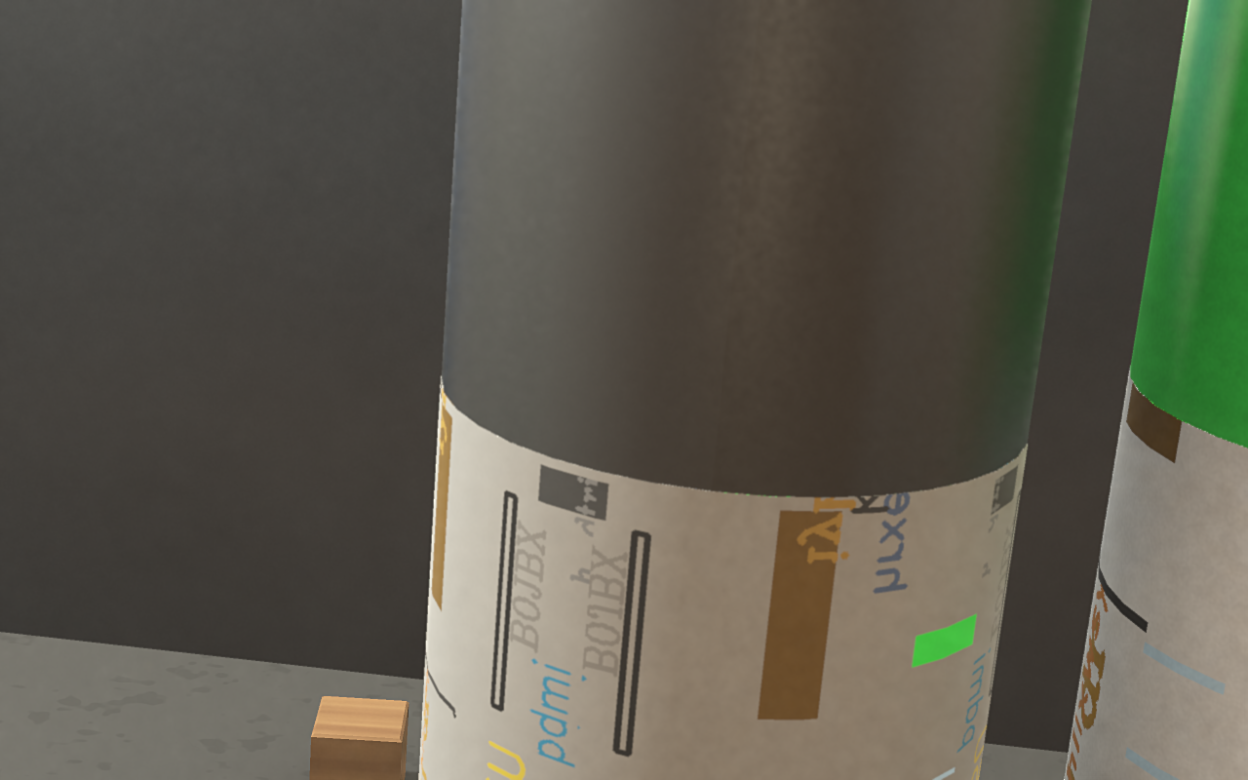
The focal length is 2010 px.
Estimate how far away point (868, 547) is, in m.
0.266
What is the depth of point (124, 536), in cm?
86.0
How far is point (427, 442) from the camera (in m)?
0.835
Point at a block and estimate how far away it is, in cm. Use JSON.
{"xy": [359, 739], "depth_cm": 47.4}
